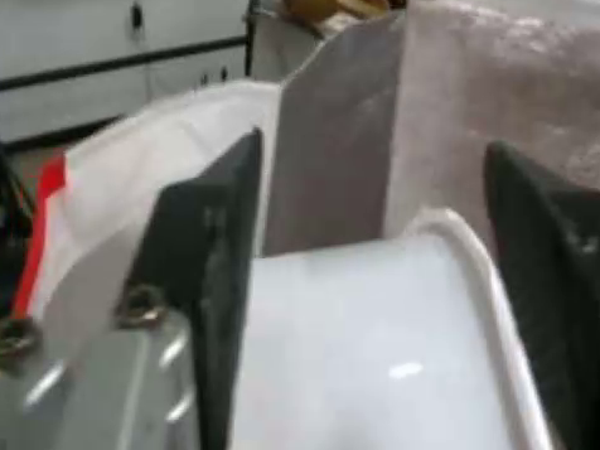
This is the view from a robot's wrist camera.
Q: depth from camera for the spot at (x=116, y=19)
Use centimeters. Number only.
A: 290.0
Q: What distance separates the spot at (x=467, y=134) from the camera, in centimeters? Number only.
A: 32.6
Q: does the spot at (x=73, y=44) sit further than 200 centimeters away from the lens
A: yep
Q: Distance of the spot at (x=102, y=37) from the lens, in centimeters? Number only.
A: 288.7
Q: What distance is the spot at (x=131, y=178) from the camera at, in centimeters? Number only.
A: 20.3
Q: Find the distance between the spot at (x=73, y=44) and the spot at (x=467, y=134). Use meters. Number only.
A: 2.804
